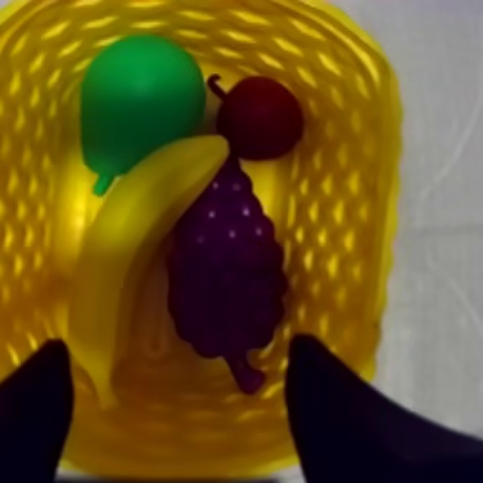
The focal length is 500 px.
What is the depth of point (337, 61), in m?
0.22
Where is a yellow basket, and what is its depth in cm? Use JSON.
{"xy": [189, 429], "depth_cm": 23.9}
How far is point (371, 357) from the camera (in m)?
0.21
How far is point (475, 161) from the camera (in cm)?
30.7
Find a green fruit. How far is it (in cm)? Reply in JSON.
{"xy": [144, 91], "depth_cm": 22.6}
